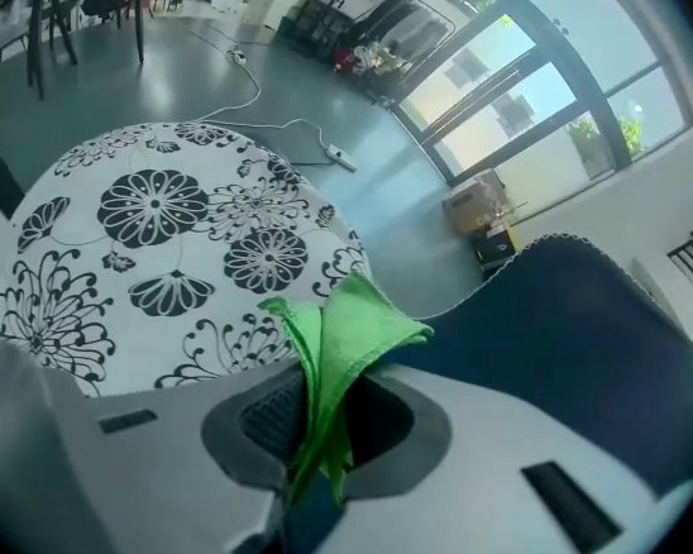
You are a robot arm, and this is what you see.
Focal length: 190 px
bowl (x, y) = No bowl visible.
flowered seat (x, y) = 156,240
